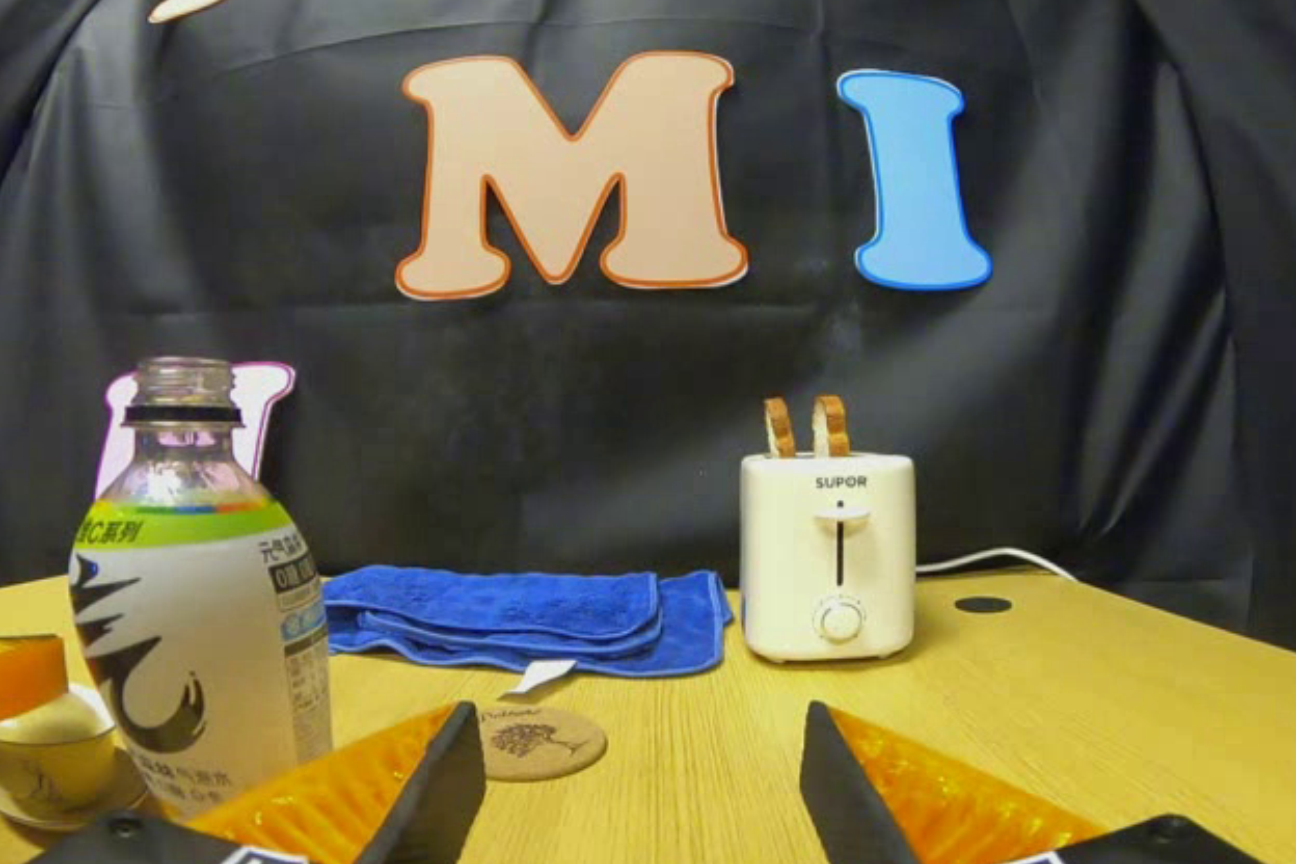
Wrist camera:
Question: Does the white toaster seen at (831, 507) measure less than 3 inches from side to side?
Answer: Nope.

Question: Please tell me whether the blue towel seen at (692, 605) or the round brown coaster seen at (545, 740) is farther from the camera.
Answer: The blue towel.

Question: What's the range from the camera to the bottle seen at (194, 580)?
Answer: Around 4.6 inches.

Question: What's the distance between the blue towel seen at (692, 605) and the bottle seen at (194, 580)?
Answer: Around 20.2 inches.

